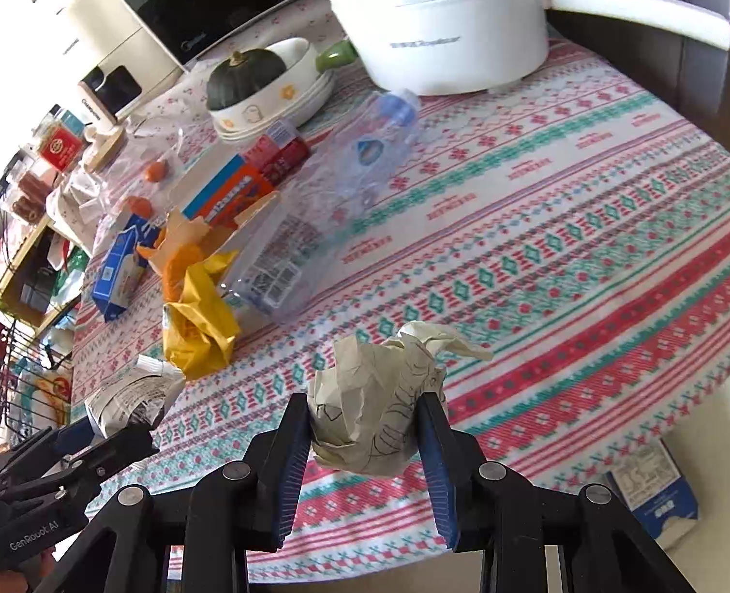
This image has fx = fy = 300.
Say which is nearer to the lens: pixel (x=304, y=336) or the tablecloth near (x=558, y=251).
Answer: The tablecloth near (x=558, y=251).
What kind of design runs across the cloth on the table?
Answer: Red and green stripes with small diamonds
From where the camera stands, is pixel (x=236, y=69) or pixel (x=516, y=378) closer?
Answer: Pixel (x=516, y=378).
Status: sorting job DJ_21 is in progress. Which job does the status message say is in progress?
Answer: DJ_21
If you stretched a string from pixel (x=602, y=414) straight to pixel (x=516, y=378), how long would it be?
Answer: 5.2 cm.
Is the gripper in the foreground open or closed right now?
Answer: It is partly open, with its two jaws on either side of a crumpled piece of paper.
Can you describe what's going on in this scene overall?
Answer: A black two-jawed gripper is at a crumpled ball of paper over a table with a colourful striped cloth. Further back are a clear plastic bottle, crumpled yellow packaging, small boxes, a white pot and some stacked bowls with a dark green squash on top. Part of another black gripper with a crumpled wrapper shows at the left.
